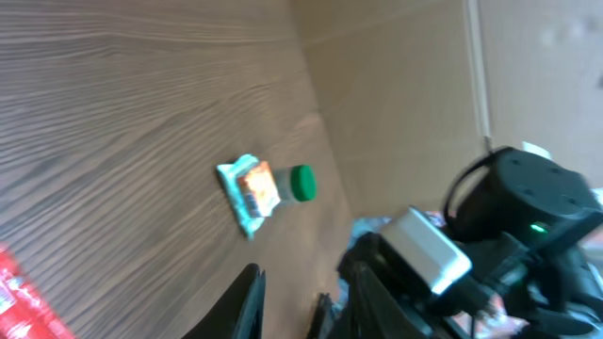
left or right from the fingertips to the red packet at (30, 321): left
the red packet at (30, 321) distance to camera: 22.1 cm
the red packet at (30, 321) vertical offset from gripper line, tool frame: 12.4 cm down
